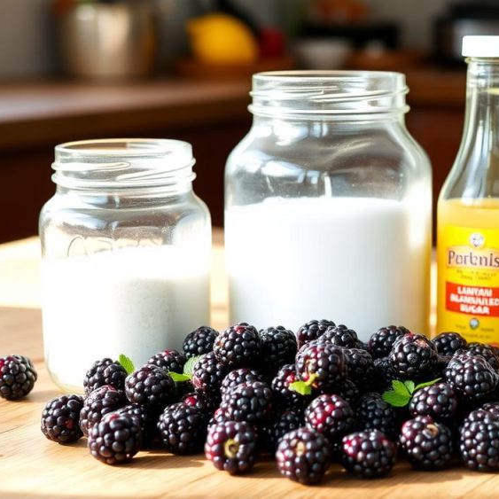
Measure the width of the large glass jar with sugar at <328, 206> from the image. Answer in inches.

Probably around 5.4 inches.

Camera distance of the glass bottle at <487, 202>, in inches?

Roughly 47.6 inches from the viewpoint.

